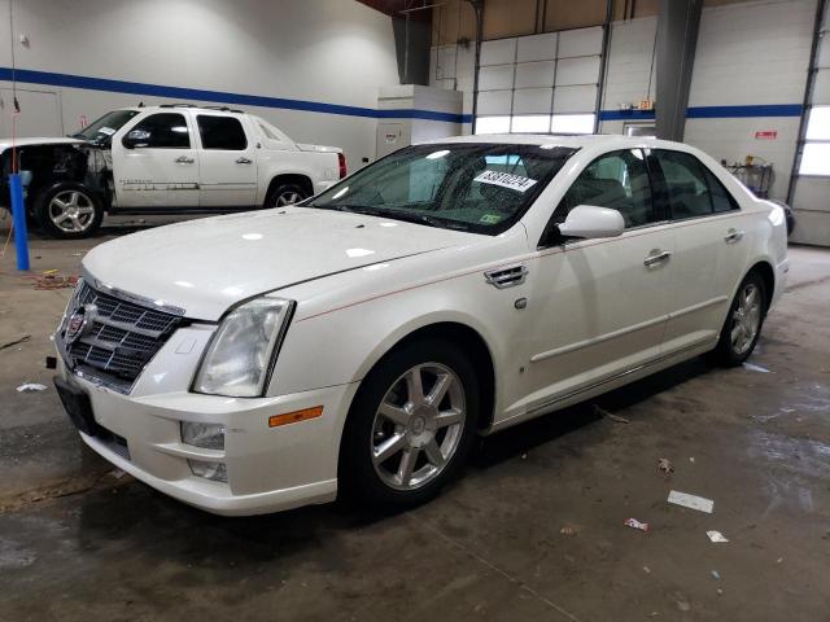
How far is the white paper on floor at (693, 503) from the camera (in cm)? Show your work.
Edges: (668, 495), (713, 507)
Real size ≈ 19.7 cm
Apparent size = √((713 − 668)² + (507 − 495)²) = 47 px
Focal length ≈ 650 px
Distance from the camera = focal length × real size ÷ apparent size = 650 × 19.7 ÷ 47 = 272.4 cm
